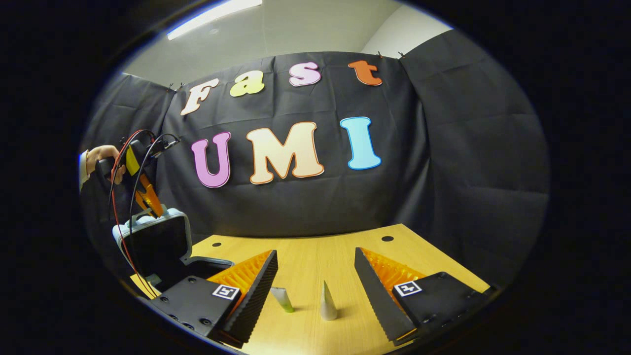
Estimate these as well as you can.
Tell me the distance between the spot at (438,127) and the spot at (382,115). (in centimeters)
Somewhere around 34.1 centimeters.
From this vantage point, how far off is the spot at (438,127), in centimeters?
Approximately 62.2 centimeters.
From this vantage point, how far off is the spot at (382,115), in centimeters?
About 73.2 centimeters.
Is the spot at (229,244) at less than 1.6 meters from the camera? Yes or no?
Yes
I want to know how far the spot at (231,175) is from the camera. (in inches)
Estimated at 29.5 inches.
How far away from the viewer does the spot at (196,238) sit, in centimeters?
That's 77.8 centimeters.
